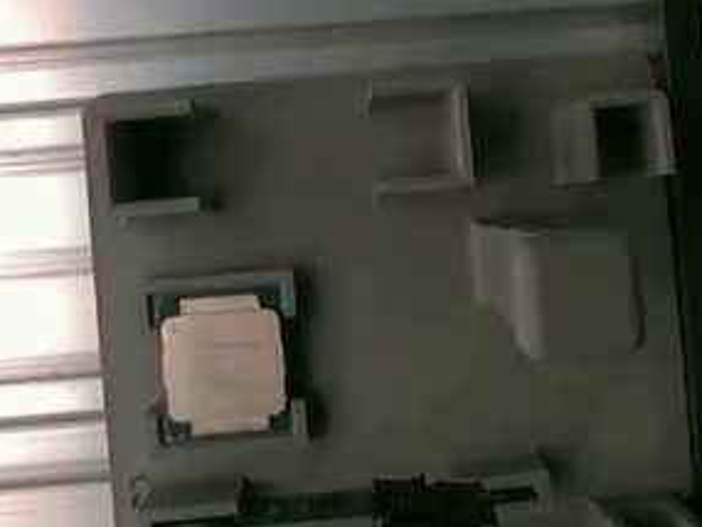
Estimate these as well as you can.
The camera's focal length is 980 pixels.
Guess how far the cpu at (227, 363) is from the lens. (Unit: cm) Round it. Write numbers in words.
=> thirty-six centimetres
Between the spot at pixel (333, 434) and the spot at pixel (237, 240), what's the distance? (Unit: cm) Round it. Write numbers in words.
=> eight centimetres
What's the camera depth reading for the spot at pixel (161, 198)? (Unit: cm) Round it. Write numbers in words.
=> thirty-six centimetres
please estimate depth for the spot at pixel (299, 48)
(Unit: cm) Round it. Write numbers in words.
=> thirty-seven centimetres
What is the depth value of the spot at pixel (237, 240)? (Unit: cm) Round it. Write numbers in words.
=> thirty-seven centimetres
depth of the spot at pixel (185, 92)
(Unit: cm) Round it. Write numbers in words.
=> thirty-six centimetres
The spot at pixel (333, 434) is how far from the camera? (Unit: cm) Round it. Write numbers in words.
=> thirty-seven centimetres
